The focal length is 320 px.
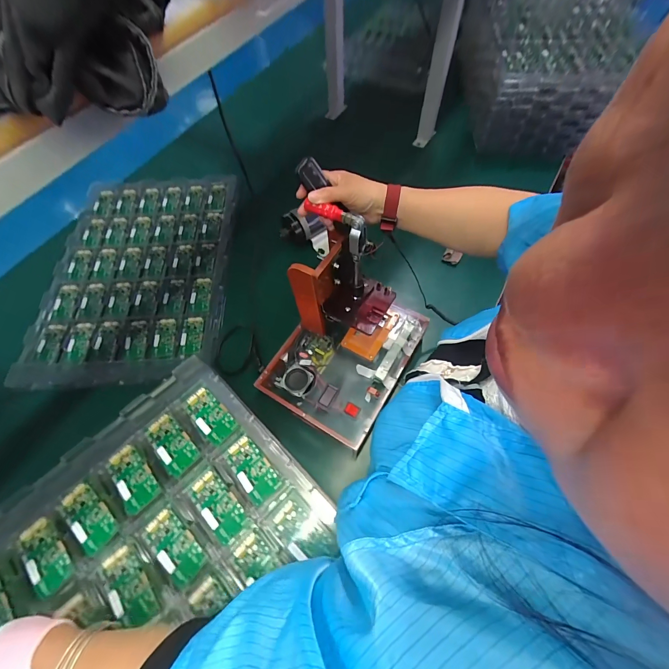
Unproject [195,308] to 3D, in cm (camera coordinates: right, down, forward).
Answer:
(-34.2, -6.5, 78.5)

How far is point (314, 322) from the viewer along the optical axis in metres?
0.625

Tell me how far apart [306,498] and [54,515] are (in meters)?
0.363

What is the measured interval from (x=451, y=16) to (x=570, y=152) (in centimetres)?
69.2

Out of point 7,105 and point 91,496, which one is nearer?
point 7,105

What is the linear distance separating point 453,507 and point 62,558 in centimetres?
55.1

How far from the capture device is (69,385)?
0.698m

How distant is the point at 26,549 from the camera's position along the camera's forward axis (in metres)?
0.437

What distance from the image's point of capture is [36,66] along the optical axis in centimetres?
21.2

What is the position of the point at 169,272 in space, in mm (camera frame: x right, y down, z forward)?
(-422, -158, 816)

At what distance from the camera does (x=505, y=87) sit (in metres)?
0.798

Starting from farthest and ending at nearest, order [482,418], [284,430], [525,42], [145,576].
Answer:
[525,42] > [284,430] > [145,576] > [482,418]

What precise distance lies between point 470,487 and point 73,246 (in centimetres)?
109.0

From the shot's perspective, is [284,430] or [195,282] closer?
[284,430]

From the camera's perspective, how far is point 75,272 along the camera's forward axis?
0.822m

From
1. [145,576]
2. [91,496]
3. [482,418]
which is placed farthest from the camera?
[91,496]

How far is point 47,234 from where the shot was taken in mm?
1707

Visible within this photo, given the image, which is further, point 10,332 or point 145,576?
point 10,332

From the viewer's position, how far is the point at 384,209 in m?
0.459

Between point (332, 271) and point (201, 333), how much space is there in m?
0.401

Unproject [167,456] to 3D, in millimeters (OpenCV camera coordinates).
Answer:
(-260, 189, 491)

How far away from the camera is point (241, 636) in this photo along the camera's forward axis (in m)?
0.222

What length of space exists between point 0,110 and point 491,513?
1.366 ft
